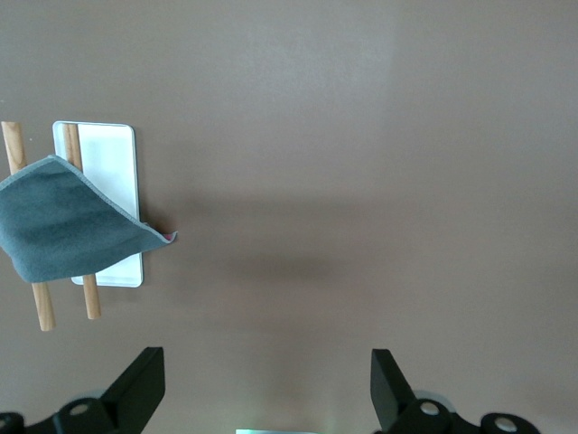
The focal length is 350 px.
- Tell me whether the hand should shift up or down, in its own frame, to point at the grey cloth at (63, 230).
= up
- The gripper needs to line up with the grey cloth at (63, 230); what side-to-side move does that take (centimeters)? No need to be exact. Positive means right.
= -24
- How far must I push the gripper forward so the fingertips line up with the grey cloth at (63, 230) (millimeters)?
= 224
